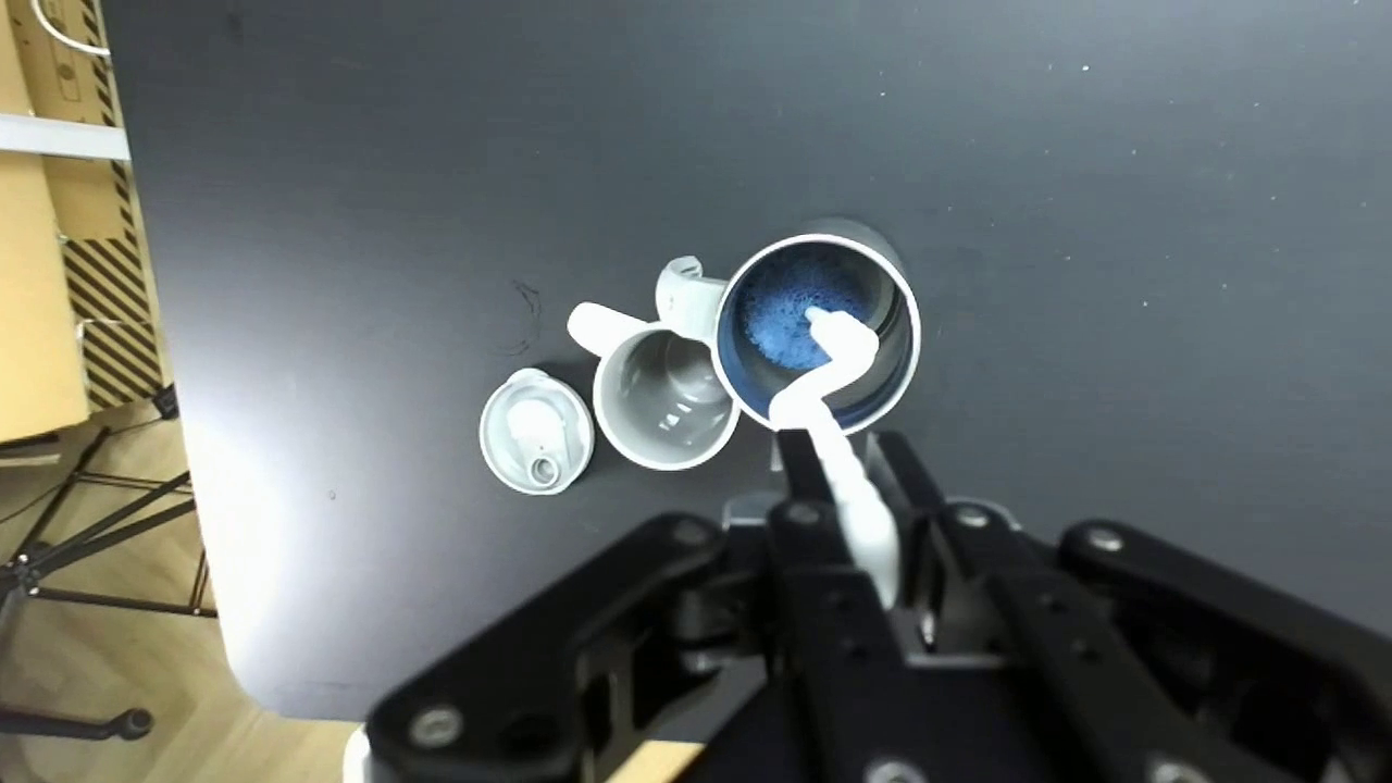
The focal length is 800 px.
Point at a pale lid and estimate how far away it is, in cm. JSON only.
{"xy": [536, 435], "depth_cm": 59.5}
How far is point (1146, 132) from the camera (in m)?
0.492
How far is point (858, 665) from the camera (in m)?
0.087
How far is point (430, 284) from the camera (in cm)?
59.9
